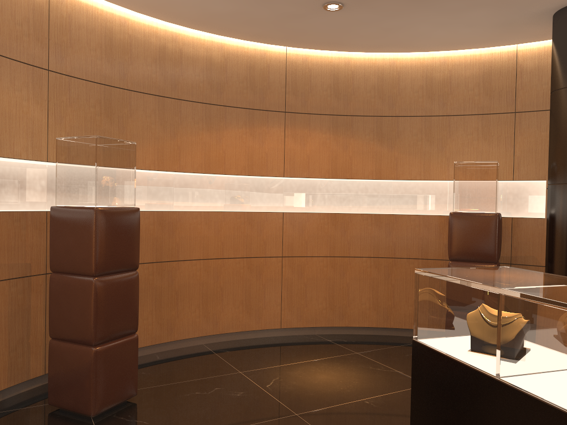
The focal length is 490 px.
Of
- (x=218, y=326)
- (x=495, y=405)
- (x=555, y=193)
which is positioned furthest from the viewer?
(x=218, y=326)

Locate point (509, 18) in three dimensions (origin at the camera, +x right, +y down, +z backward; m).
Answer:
(2.09, -1.80, -4.56)

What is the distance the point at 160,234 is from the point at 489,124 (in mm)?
3779

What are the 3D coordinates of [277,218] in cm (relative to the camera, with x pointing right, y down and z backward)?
(-7, 7, -563)

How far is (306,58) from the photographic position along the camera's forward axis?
5679 millimetres

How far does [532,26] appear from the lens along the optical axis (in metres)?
4.74

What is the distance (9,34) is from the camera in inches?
145

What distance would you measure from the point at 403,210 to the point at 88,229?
11.9ft

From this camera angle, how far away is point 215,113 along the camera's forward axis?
17.4ft

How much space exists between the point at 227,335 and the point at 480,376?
3754mm

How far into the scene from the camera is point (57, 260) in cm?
354

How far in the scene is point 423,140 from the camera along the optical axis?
18.7ft

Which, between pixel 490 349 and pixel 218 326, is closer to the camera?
pixel 490 349

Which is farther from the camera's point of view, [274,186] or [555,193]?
[274,186]

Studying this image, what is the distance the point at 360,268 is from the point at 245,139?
2.02 metres

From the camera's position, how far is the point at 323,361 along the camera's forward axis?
4.84 m

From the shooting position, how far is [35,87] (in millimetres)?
3892

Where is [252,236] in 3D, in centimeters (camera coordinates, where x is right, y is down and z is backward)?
(-35, 27, -553)

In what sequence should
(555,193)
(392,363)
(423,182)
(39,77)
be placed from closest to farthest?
(39,77) → (555,193) → (392,363) → (423,182)

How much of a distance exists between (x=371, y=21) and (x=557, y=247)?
2673 millimetres

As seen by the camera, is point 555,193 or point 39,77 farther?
point 555,193

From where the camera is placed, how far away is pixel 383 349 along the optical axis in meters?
5.29

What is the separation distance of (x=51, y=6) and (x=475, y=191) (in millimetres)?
4130
